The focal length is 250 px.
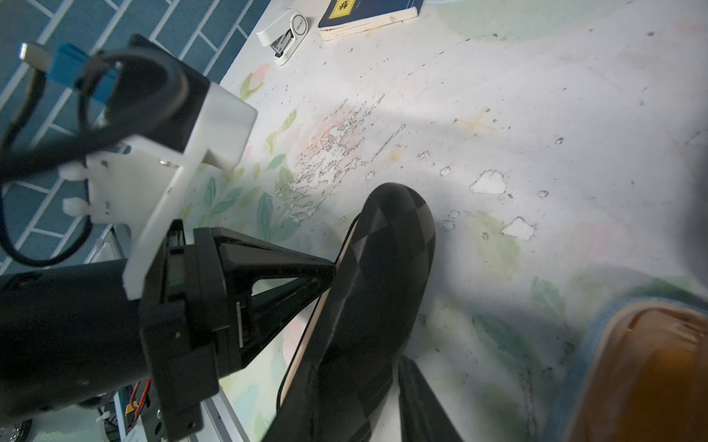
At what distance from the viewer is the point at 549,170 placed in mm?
157

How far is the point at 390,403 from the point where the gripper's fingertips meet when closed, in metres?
0.084

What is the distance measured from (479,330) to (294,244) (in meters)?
0.166

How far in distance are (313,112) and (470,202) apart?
205 mm

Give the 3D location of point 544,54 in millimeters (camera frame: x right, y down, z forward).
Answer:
(139, -120, 183)

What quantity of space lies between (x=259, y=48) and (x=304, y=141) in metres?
0.257

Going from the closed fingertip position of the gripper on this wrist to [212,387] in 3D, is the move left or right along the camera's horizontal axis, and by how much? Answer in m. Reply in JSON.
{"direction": "left", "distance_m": 0.058}

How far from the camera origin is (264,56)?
398mm

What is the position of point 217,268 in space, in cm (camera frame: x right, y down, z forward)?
(-6.2, 1.7, 11.1)

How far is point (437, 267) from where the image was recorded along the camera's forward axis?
0.170 m

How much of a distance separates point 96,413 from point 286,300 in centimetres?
36.7

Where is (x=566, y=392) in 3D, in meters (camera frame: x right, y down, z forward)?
(0.104, 0.076, 0.122)

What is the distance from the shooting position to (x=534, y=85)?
0.180m

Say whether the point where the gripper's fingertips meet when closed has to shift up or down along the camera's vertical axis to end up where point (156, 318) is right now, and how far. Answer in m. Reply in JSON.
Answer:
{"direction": "up", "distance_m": 0.021}

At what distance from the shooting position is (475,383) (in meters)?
0.140

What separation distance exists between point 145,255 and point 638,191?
237mm

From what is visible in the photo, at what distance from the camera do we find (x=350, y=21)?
0.292 meters

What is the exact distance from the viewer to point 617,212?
0.135m

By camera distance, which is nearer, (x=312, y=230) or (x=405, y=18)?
(x=312, y=230)

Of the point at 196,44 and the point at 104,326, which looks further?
the point at 196,44

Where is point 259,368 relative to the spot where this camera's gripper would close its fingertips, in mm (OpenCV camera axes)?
(-84, 61, 117)

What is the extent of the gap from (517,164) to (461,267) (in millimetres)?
75

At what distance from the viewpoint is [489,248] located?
0.159 metres

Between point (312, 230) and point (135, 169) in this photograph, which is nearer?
point (135, 169)

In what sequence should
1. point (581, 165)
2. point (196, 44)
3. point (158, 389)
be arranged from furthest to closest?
point (196, 44) → point (581, 165) → point (158, 389)

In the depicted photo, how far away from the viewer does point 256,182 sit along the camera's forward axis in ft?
0.977

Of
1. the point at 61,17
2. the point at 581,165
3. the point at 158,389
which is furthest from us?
the point at 61,17
